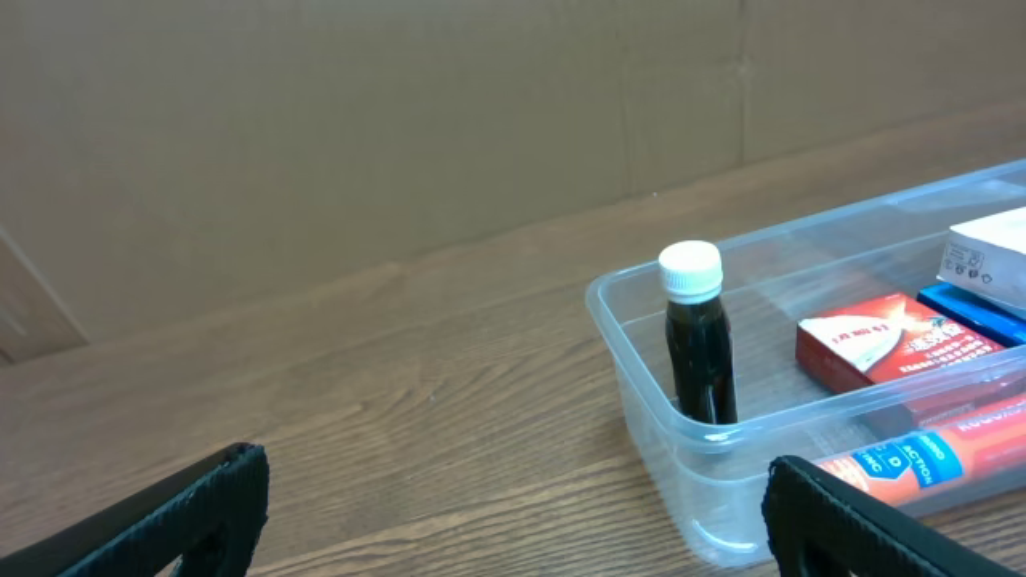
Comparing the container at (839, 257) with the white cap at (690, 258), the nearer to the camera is the white cap.
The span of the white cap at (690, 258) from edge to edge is 2.8 centimeters.
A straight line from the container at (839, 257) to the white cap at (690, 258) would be 11.3 centimeters long.
